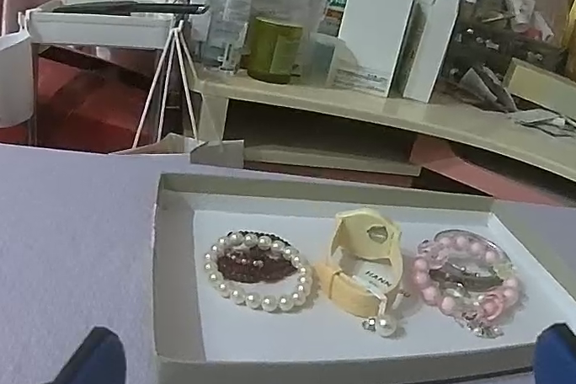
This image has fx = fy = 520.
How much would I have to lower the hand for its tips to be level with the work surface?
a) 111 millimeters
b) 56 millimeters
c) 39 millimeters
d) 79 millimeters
a) 111 millimeters

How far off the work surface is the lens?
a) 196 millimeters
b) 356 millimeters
a) 196 millimeters

